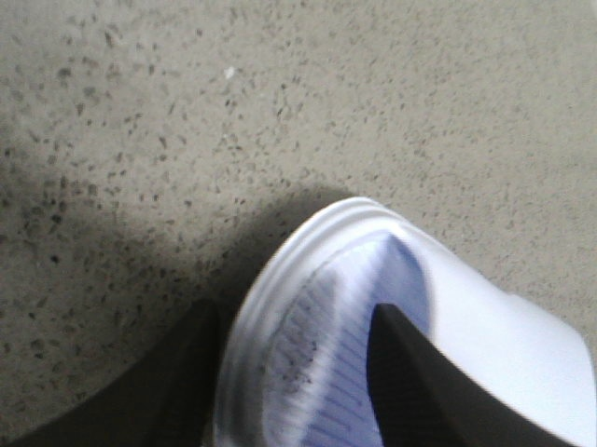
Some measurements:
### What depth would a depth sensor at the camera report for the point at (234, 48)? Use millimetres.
138 mm

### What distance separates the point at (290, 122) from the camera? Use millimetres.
152 mm

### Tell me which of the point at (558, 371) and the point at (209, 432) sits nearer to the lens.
The point at (209, 432)

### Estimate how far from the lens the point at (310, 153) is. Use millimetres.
157 mm

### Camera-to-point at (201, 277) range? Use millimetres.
129 mm

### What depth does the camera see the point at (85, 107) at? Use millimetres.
110 mm

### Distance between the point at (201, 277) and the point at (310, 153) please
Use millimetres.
57 mm

